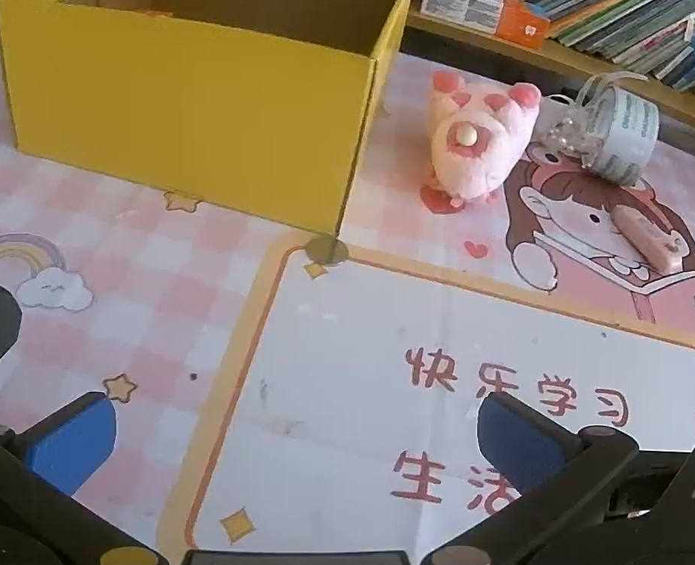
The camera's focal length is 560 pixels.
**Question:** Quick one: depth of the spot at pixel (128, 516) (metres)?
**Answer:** 0.206 metres

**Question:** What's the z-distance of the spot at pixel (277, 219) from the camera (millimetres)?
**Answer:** 347 millimetres

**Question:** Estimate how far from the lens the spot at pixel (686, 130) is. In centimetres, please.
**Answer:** 59.7 centimetres

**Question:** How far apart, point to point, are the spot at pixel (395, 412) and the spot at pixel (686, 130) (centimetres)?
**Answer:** 57.6 centimetres

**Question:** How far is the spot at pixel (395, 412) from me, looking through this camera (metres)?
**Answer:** 0.270 metres

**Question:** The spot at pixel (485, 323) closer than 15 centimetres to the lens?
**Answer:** no

